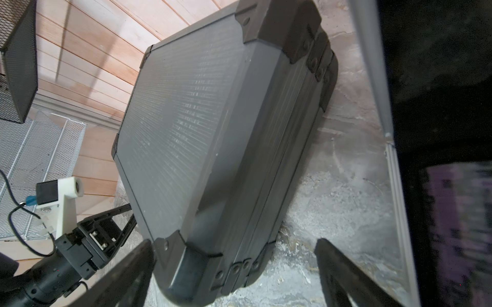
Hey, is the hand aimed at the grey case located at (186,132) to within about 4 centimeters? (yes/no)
No

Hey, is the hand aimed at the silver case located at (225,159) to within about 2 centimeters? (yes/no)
No

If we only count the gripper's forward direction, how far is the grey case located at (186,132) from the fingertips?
Looks like 6.7 centimeters.

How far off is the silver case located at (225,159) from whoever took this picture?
Roughly 10.3 centimeters.

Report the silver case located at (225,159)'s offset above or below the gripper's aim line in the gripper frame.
The gripper should go 3.8 centimeters up.

